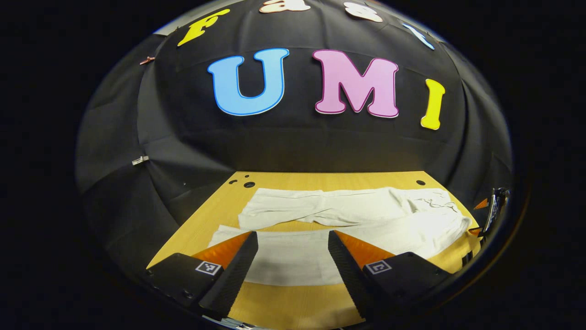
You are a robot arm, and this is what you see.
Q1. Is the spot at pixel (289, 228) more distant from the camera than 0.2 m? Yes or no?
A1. Yes.

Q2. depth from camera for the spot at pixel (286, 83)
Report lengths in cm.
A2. I'd estimate 44.0 cm.

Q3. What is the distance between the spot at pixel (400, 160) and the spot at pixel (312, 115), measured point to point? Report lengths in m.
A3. They're about 0.465 m apart.

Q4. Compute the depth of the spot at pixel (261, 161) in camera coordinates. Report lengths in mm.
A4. Looks like 682 mm.

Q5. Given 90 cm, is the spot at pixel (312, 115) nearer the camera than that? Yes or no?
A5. Yes.

